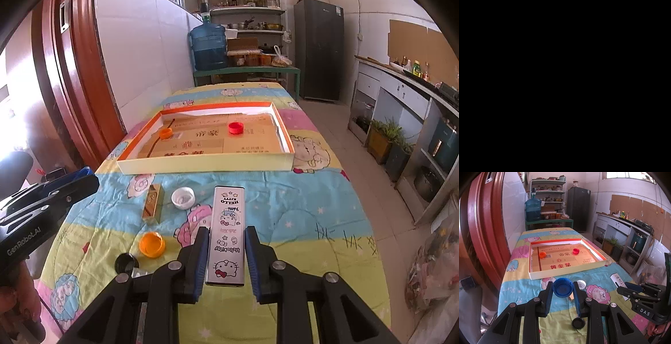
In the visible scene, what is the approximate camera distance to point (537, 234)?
1.978 ft

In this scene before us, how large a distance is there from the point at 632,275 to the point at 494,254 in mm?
1600

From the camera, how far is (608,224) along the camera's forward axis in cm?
123.1

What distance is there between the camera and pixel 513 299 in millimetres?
181

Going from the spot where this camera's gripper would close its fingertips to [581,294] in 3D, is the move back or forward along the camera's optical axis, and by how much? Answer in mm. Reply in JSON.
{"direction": "back", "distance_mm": 39}

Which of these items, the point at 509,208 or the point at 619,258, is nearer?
the point at 509,208

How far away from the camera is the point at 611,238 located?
1.400m

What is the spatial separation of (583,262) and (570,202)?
231.5 centimetres

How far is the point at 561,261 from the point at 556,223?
1.924 metres

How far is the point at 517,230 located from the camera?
532 mm

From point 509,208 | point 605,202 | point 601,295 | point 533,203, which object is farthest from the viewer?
point 605,202

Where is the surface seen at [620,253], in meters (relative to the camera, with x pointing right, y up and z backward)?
(0.978, 0.159, -1.162)

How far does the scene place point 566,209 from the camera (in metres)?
2.131

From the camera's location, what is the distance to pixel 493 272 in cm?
27.5

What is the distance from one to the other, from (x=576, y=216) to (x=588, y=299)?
249.9cm

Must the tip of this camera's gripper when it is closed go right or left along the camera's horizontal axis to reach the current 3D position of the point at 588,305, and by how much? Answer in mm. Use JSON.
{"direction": "right", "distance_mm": 25}

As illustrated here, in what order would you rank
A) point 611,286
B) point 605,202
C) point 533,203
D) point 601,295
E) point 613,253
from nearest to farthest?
point 601,295, point 611,286, point 533,203, point 613,253, point 605,202

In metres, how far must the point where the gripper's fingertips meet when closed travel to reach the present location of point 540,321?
0.115

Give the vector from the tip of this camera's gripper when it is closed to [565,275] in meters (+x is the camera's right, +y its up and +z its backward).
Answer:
(0.007, -0.007, -0.139)

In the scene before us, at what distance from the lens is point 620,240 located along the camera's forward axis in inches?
51.95

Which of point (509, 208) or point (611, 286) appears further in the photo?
point (509, 208)

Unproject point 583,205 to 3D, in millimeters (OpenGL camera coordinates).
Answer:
(583, 1697, -1914)

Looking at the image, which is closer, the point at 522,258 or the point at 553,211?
the point at 522,258

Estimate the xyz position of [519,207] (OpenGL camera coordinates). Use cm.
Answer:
(-42.3, 53.3, -56.5)

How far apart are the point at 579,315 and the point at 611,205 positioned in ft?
7.674

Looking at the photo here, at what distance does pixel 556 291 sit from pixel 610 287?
0.207 metres

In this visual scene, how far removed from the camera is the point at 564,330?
5.30 inches
